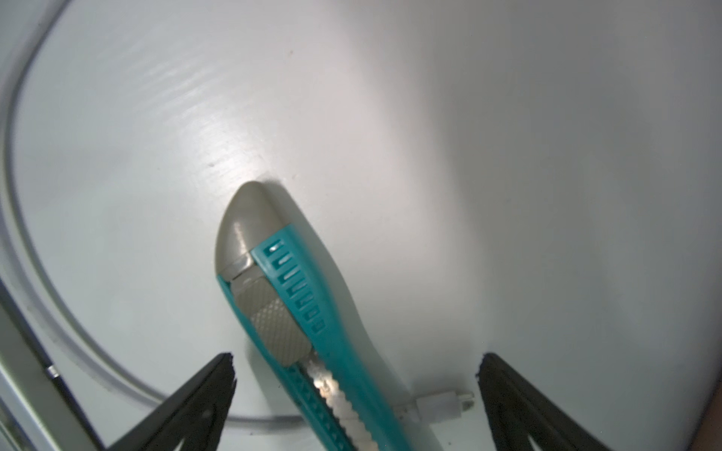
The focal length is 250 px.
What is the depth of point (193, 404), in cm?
7.4
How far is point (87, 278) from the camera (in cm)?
10.6
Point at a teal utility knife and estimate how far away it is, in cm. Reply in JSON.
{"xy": [274, 287], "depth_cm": 9.1}
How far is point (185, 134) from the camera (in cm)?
9.6
